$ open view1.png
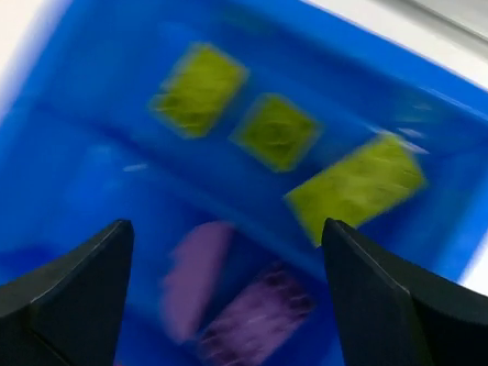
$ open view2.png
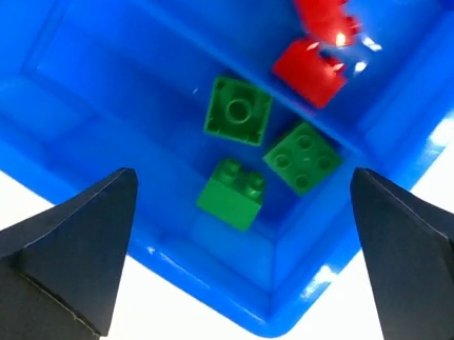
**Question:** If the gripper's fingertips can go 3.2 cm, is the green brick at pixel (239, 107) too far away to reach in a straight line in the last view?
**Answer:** yes

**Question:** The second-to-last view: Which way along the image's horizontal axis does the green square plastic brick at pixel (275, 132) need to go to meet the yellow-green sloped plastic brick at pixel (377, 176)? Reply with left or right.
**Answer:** right

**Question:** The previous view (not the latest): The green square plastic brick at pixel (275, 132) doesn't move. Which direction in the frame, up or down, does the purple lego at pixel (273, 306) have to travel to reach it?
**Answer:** up

